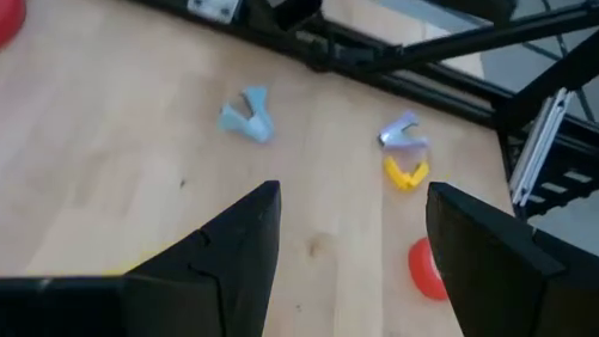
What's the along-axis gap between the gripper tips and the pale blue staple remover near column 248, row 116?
28.7 cm
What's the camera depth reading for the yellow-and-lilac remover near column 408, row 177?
42.4 cm
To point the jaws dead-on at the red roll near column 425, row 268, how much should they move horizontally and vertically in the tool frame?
right 9.3 cm, down 19.7 cm
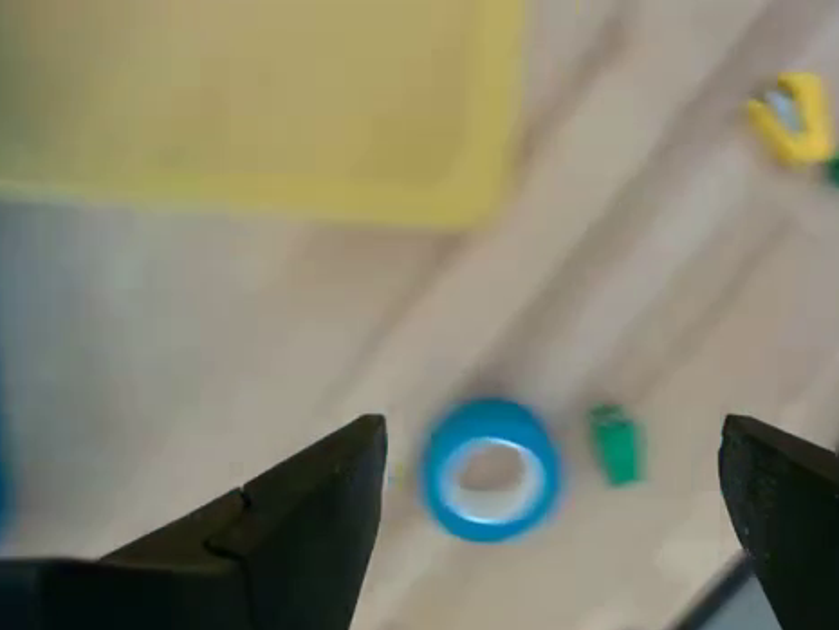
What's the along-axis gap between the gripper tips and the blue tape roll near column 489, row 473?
13.0 cm
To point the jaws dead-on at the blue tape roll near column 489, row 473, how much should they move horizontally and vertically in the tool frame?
left 1.2 cm, down 9.6 cm
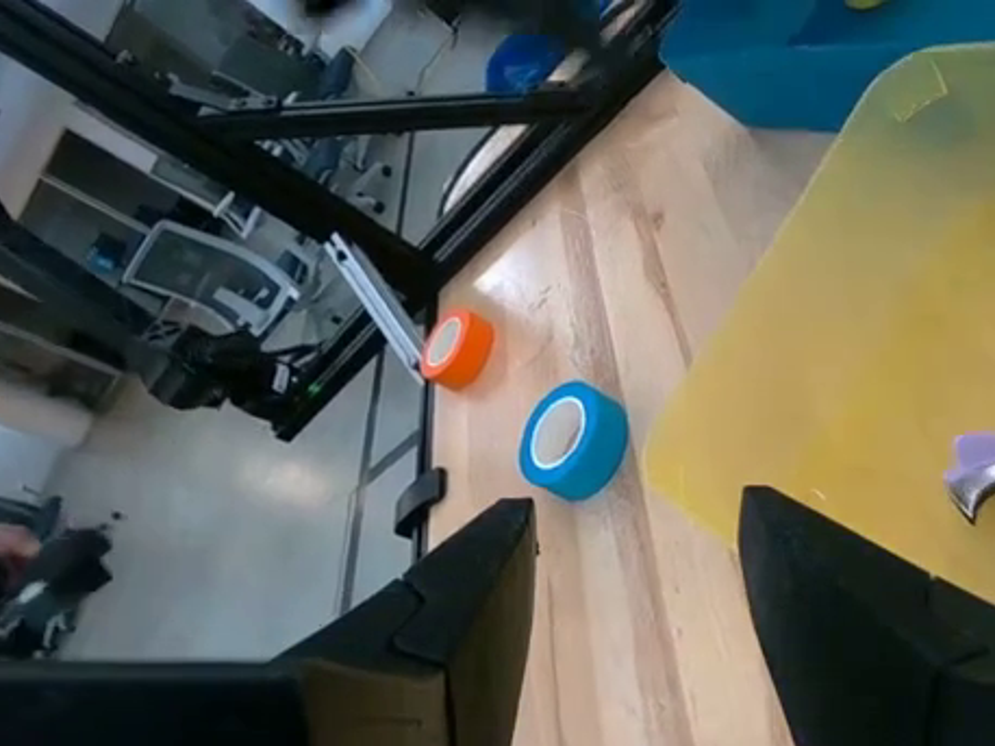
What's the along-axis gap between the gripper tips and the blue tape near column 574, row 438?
24.5 cm
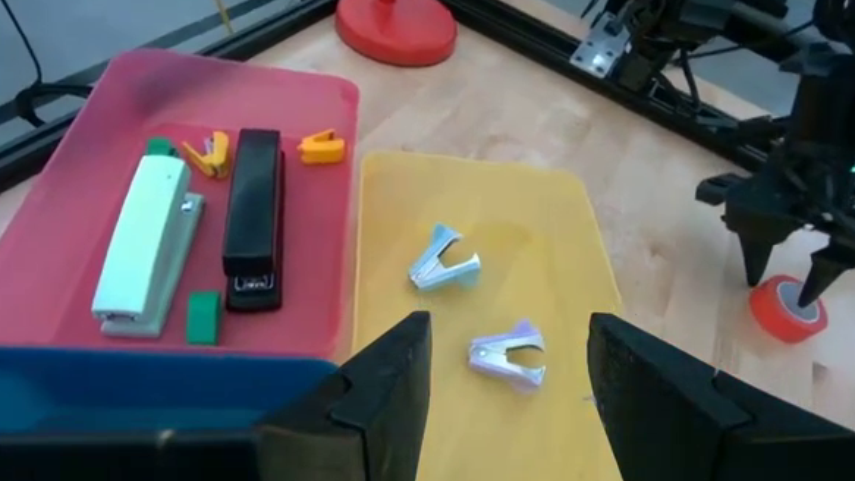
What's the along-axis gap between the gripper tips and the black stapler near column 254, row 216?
20.7 cm
